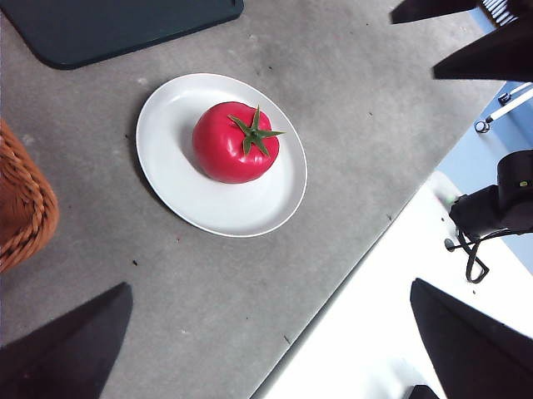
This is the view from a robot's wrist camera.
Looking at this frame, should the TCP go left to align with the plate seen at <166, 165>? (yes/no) Yes
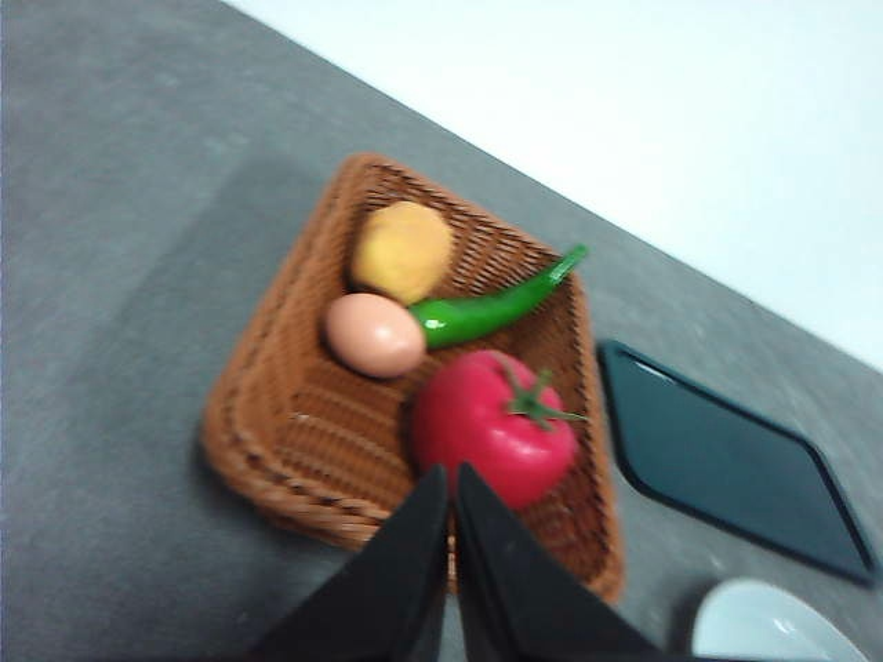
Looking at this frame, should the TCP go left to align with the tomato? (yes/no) No
